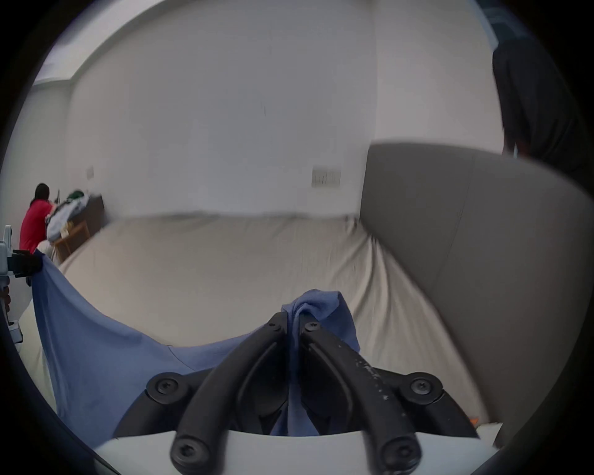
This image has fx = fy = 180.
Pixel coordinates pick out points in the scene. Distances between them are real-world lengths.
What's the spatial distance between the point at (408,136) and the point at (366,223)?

563 mm

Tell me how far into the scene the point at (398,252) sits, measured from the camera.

678 mm

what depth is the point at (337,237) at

910 mm

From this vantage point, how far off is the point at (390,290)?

553 mm

